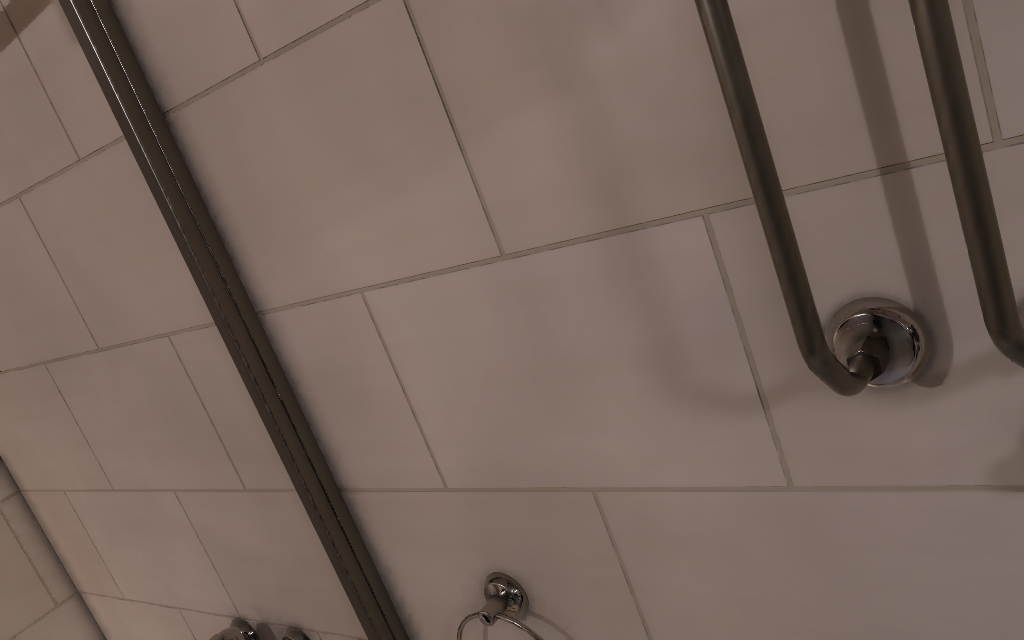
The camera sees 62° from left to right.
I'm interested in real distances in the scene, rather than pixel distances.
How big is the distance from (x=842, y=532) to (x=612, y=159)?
363 millimetres

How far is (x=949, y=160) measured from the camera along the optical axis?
437 millimetres

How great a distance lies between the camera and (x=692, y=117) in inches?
24.59

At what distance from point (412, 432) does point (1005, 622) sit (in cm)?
59.0

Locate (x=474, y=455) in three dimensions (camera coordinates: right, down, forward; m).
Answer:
(-0.041, 0.147, 0.915)

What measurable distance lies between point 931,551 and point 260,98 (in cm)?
74.4

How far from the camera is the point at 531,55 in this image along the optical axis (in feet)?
2.217

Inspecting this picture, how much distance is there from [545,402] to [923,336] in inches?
13.88

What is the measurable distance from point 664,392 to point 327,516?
1.717 feet

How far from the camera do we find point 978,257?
0.447 metres

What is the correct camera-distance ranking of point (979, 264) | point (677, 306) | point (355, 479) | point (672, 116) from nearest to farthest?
point (979, 264), point (672, 116), point (677, 306), point (355, 479)

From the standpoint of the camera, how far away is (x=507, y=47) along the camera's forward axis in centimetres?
68.5

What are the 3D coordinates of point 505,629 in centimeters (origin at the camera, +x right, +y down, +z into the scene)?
(-0.8, 37.2, 101.6)

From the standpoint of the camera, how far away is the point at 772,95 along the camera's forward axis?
0.587m

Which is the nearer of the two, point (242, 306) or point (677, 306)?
point (677, 306)

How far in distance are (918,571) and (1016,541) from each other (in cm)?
8.1

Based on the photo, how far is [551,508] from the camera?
2.899 feet

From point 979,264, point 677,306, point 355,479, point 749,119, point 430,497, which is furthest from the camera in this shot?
point 355,479

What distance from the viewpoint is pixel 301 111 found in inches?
33.11

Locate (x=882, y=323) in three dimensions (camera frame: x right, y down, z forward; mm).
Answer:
(262, 2, 597)

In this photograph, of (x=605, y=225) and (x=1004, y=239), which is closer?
(x=1004, y=239)

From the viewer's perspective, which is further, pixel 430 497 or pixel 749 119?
pixel 430 497

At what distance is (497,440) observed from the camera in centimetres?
88.5
